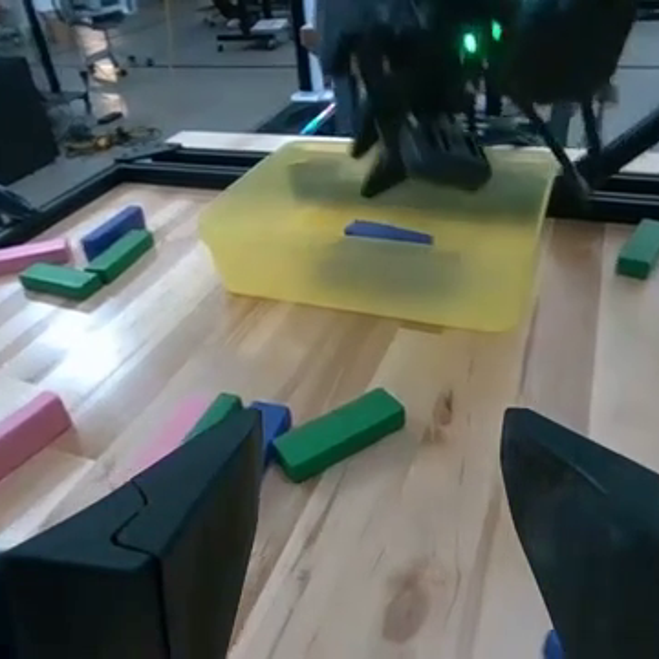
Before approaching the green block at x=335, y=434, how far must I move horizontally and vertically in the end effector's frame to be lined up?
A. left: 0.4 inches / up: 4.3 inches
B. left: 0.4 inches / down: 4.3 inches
B
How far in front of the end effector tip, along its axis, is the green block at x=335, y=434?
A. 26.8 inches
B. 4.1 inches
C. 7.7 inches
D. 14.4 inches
C
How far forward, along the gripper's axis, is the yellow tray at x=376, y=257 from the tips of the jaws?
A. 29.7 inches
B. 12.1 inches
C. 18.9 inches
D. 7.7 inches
B
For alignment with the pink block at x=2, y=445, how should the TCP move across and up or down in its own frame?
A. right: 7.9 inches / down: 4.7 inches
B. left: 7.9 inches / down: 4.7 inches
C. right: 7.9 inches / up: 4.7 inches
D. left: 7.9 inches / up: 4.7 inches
B
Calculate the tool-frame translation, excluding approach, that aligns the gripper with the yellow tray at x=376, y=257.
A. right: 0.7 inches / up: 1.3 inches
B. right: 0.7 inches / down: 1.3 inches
B
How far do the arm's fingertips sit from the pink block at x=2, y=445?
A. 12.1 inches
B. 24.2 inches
A
